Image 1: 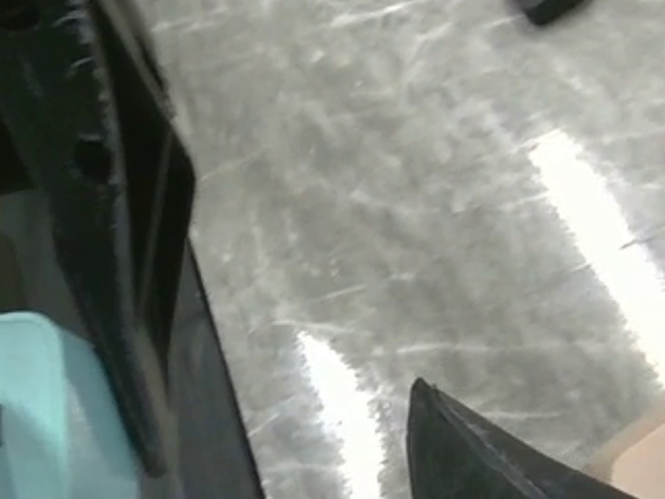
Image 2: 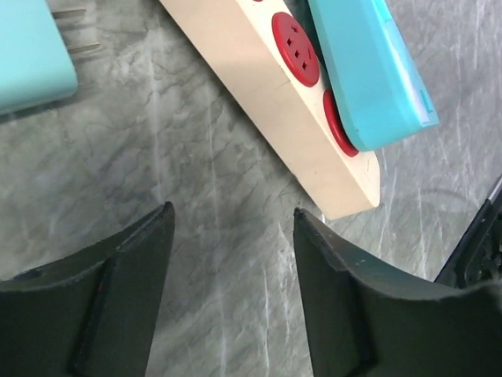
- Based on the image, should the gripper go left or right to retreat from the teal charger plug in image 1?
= right
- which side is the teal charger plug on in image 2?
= left
